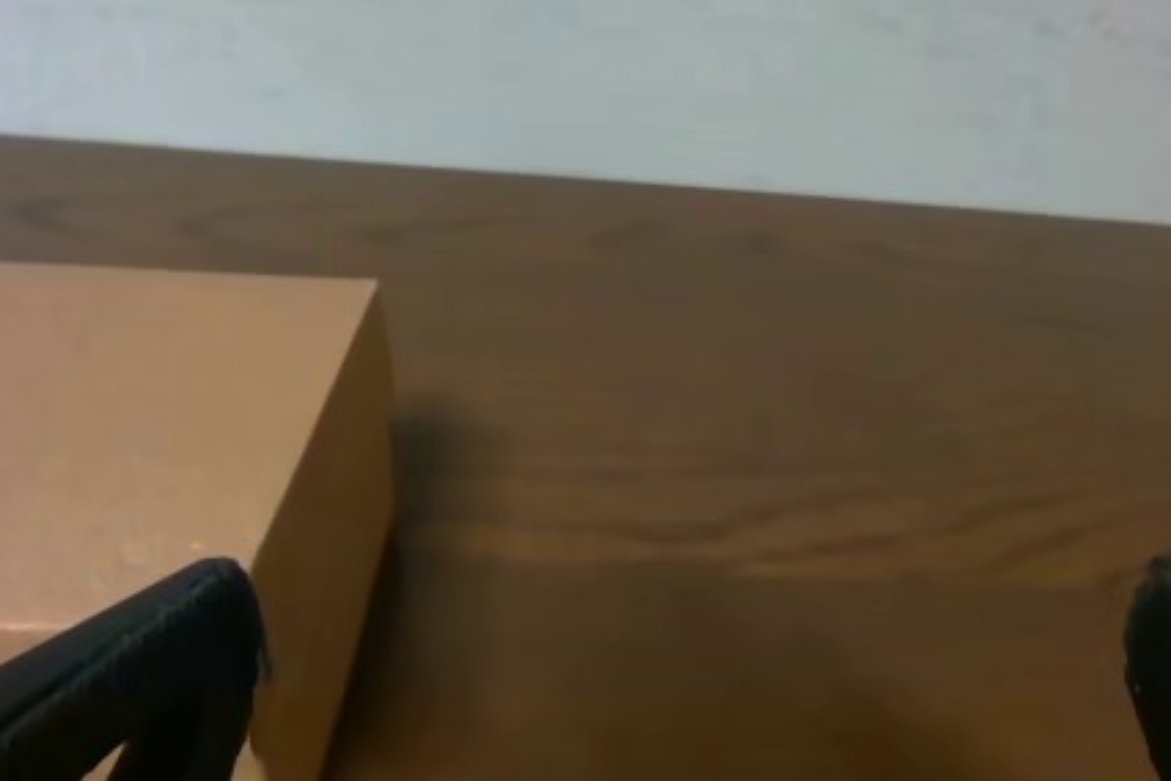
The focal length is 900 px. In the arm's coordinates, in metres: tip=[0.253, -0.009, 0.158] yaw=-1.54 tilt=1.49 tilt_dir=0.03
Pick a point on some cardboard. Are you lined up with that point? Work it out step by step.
Cardboard: pixel (94, 427)
Where the gripper would land if lowered vertically: below the picture
Offset right in the picture ≈ -0.136 m
Offset up in the picture ≈ 0.099 m
Picture right, in the arm's axes = (cos(yaw), sin(yaw)) = (cos(-1.54), sin(-1.54)) = (0.031, -1.000)
Picture up, in the arm's axes = (-sin(yaw), cos(yaw)) = (1.000, 0.031)
Move = offset right × picture right + offset up × picture up = -0.136 × (0.031, -1.000) + 0.099 × (1.000, 0.031) = (0.095, 0.139) m
Target = tip + move = (0.253, -0.009) + (0.095, 0.139) = (0.348, 0.130) m
Length of the move = √(0.095² + 0.139²) = 0.168 m
Lined up (within 0.02 m)? 0.168 ≥ 0.02, so no
